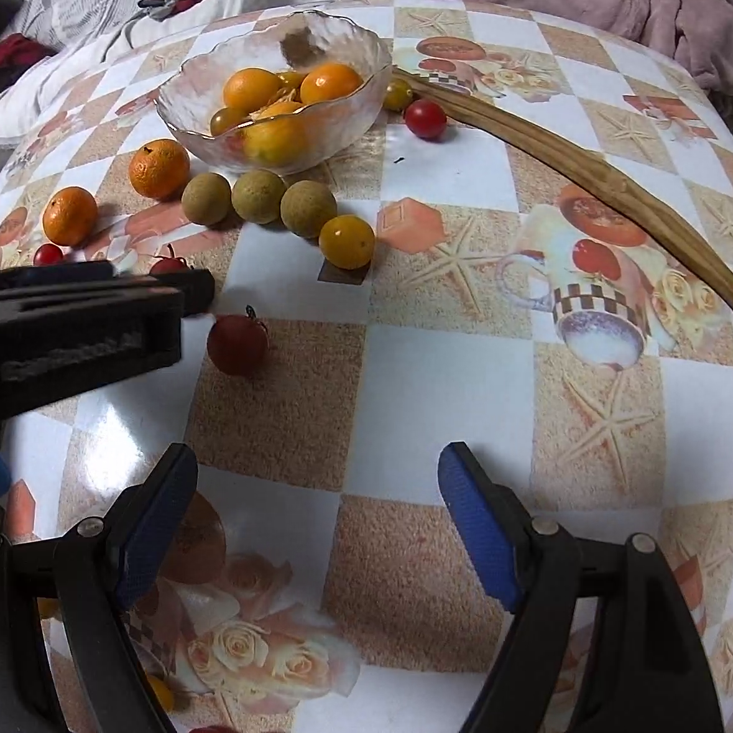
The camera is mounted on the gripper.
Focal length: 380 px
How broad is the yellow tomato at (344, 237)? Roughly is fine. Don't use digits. Twenty-two millimetres
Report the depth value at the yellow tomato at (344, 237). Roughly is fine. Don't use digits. One hundred forty-two millimetres
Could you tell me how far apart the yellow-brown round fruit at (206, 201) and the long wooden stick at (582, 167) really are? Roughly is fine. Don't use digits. One hundred eighty-nine millimetres
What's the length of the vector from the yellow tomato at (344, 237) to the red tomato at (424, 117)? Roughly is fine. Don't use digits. Ninety-one millimetres
